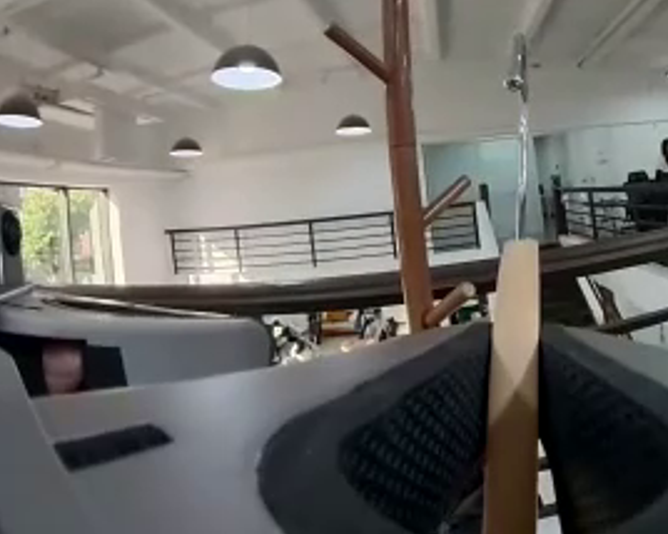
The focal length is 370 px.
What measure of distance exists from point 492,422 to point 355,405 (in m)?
0.049

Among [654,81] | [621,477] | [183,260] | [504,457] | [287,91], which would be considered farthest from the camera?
[183,260]

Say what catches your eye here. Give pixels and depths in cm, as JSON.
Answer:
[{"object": "rack", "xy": [397, 81], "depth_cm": 41.3}]

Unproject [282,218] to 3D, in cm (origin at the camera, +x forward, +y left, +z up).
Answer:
(752.4, 95.6, 87.0)

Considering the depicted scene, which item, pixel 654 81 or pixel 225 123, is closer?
pixel 654 81

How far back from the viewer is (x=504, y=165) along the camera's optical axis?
622.5 cm

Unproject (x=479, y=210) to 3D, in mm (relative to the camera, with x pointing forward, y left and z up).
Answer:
(6424, -2521, 925)

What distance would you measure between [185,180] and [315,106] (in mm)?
3167

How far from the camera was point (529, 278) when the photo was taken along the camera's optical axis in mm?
107

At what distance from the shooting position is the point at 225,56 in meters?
2.772

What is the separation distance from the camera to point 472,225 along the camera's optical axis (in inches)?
256.40

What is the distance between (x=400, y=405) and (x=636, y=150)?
6.718 m

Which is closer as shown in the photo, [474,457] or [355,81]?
[474,457]

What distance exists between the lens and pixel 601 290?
456.0 cm

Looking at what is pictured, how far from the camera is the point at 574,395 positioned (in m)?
0.087

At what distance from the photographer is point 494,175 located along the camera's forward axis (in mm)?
6348

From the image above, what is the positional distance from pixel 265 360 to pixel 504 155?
703.4 cm

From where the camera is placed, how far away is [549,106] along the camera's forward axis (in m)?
4.910
